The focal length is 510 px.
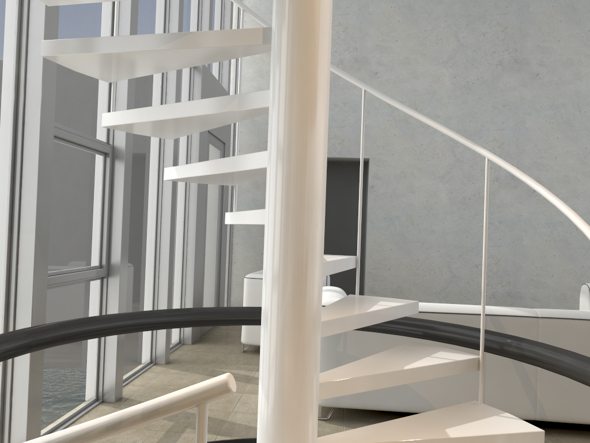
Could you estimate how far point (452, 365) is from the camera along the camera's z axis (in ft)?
7.00

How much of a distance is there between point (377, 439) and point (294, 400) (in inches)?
16.0

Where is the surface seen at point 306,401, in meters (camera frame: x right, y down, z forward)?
(0.04, 0.57, 1.61)

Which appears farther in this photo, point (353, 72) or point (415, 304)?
point (353, 72)

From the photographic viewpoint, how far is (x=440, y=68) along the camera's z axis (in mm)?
6663

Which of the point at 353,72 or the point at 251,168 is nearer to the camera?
the point at 251,168

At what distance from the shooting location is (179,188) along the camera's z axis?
15.4ft

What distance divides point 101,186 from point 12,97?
0.94 metres

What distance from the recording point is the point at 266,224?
5.47ft

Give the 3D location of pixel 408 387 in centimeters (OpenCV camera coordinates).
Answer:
(66, 96, 297)

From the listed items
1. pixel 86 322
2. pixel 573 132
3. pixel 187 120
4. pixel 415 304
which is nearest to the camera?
pixel 187 120

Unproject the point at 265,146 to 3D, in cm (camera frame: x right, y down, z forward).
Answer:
(-40, -100, 685)

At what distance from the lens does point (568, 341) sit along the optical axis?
2.89 metres

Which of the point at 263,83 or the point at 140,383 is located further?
the point at 263,83

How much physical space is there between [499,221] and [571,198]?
0.93 m

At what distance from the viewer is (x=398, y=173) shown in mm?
6688

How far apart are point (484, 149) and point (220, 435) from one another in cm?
199

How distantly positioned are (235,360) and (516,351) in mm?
2684

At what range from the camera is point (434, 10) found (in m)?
6.69

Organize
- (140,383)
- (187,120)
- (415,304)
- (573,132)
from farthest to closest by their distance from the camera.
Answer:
(573,132) → (140,383) → (415,304) → (187,120)

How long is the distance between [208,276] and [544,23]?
5.28m

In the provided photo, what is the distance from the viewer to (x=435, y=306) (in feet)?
9.84

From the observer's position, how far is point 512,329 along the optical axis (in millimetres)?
2923
